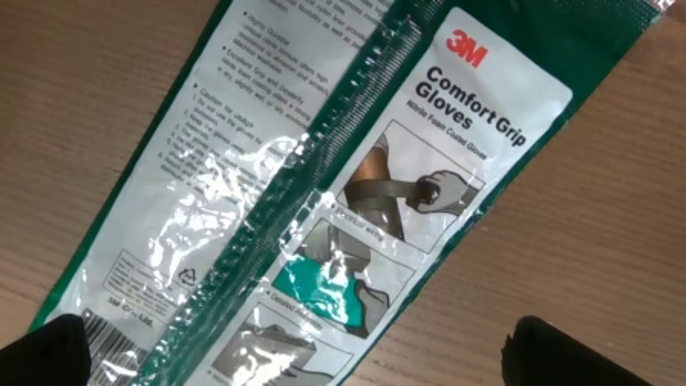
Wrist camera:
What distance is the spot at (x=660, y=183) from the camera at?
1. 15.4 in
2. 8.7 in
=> 2
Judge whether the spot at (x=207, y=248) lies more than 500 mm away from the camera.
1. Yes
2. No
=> 2
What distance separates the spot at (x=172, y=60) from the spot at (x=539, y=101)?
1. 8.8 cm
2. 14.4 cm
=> 2
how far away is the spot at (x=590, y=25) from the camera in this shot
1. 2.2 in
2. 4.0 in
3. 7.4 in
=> 3
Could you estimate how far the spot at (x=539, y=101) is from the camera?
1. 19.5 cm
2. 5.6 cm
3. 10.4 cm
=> 1
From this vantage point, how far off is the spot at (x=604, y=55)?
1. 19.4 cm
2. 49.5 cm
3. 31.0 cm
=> 1
